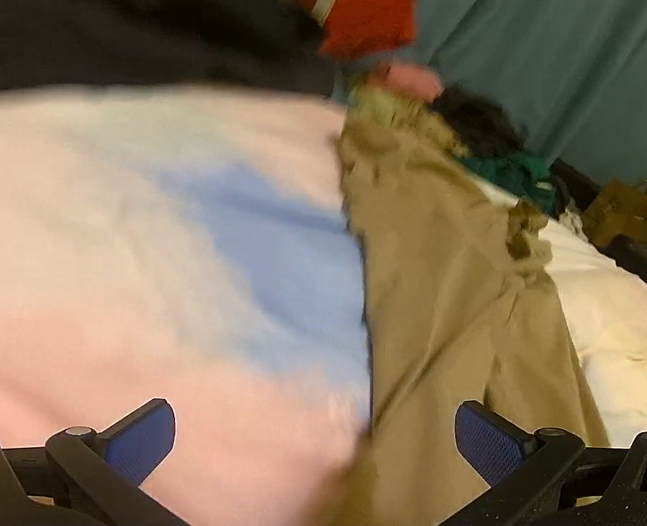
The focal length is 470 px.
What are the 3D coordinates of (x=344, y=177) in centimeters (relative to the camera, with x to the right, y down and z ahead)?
(2.0, -8.5, 45.4)

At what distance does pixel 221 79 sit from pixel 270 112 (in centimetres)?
6.6

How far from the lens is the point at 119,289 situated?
9.42 inches

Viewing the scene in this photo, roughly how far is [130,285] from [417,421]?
0.588ft

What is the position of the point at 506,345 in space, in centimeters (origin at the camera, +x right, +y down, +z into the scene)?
(14.2, 6.3, 33.9)

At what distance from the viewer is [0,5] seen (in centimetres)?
29.9

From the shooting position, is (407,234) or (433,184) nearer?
(407,234)

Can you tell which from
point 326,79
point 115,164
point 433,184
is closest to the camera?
point 115,164

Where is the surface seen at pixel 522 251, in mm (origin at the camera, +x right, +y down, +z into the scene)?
(206, -14, 450)

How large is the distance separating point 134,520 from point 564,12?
1.869m

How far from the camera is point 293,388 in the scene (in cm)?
24.1

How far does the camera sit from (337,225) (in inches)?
15.20

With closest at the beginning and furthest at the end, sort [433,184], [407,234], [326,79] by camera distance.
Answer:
1. [407,234]
2. [433,184]
3. [326,79]

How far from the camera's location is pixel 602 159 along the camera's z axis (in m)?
1.728

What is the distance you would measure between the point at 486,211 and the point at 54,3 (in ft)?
1.599

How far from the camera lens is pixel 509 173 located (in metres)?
1.273

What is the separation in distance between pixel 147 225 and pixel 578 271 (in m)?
0.516

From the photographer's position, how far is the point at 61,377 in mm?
182

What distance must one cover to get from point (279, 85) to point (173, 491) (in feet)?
1.506

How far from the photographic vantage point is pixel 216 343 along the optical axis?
9.53 inches

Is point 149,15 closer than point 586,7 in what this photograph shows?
Yes

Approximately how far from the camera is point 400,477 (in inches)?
8.53
